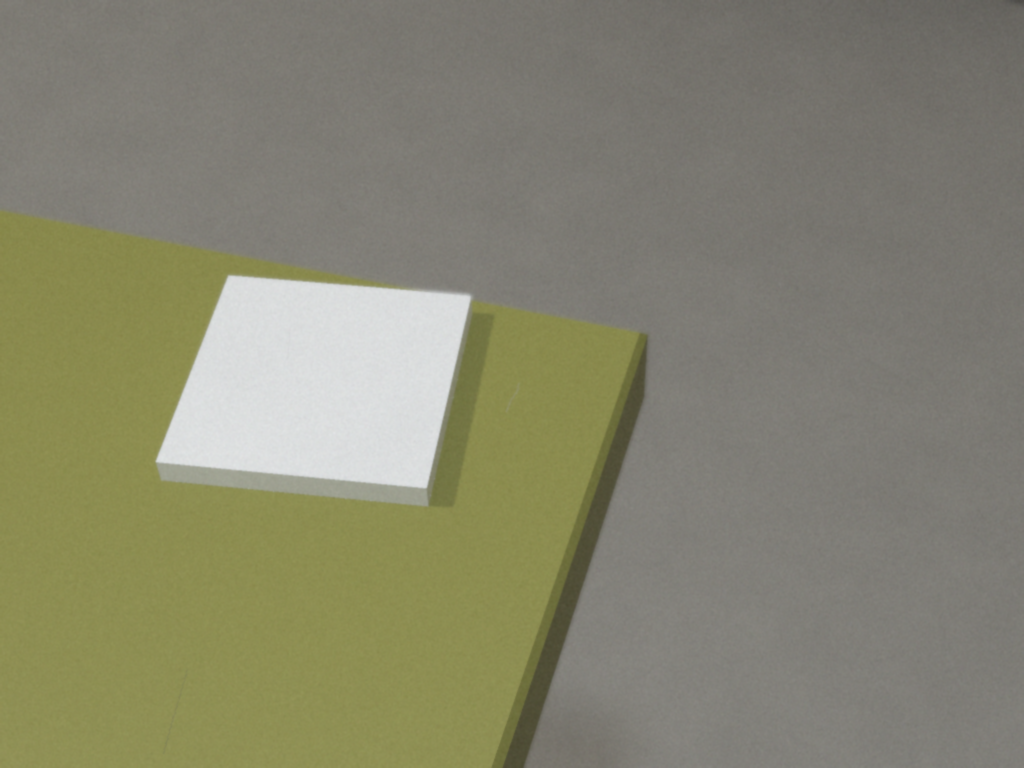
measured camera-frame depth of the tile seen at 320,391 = 0.41 metres.
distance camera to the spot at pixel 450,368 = 0.41 metres.
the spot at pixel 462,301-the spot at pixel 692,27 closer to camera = The spot at pixel 462,301.
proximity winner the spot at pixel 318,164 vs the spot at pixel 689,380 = The spot at pixel 689,380.
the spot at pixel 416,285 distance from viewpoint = 1.37 metres.
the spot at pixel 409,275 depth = 1.38 metres.
